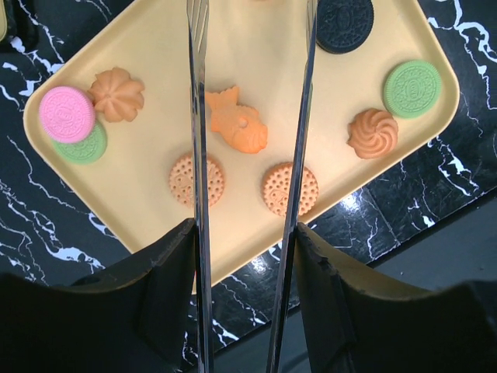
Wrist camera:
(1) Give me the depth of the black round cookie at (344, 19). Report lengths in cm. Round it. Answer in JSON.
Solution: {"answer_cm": 22}
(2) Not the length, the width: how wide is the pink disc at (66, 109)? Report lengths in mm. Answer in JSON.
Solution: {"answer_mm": 45}
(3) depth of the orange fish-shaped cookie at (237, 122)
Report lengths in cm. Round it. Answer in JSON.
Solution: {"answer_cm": 24}
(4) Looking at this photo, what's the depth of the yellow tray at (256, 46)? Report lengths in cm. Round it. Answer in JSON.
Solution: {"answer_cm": 24}
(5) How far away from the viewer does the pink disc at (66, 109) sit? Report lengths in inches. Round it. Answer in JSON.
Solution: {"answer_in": 9}
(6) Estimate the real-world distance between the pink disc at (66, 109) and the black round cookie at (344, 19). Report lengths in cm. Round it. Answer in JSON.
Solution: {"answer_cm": 22}
